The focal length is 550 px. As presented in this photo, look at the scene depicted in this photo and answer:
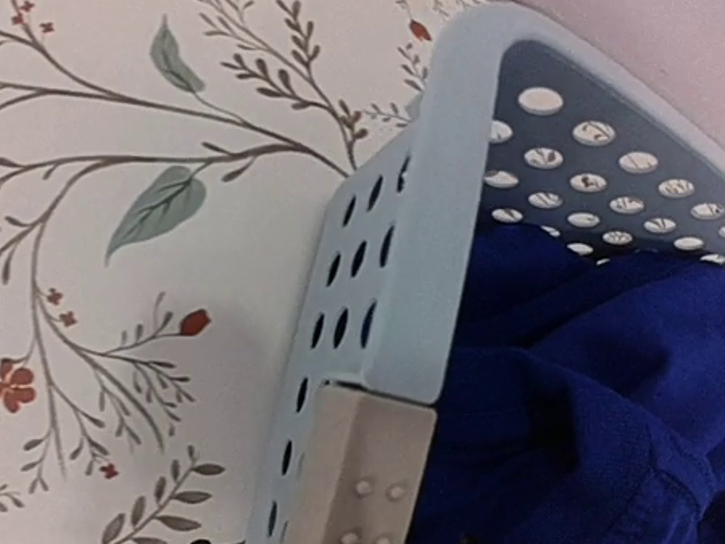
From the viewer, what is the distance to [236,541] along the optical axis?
0.434 ft

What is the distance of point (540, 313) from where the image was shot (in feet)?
0.497

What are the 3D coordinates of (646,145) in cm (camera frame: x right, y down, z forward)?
(5.8, -2.6, 10.0)

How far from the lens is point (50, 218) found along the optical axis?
12.5 centimetres

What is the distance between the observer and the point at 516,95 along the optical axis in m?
0.093

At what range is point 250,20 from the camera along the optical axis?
155 millimetres

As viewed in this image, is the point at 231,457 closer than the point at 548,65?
No

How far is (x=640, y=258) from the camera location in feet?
0.505

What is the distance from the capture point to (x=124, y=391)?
4.99 inches

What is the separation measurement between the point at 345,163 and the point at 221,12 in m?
0.061

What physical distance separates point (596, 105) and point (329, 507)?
80 mm

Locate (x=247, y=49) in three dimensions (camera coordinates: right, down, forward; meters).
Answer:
(-0.034, -0.067, 0.153)

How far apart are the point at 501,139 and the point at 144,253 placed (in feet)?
0.300

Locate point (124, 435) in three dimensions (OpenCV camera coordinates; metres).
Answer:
(-0.060, 0.041, 0.125)

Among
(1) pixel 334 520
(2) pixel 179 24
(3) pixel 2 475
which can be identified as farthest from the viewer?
(2) pixel 179 24

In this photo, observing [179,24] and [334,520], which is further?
[179,24]

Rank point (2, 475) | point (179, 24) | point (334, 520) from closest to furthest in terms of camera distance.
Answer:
point (334, 520) < point (2, 475) < point (179, 24)

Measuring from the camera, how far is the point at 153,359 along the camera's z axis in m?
0.131

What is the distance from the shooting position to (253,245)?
14.6cm

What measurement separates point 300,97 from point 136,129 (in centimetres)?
5.0

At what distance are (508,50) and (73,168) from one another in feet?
0.362

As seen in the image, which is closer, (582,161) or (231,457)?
(582,161)

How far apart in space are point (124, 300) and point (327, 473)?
0.087m
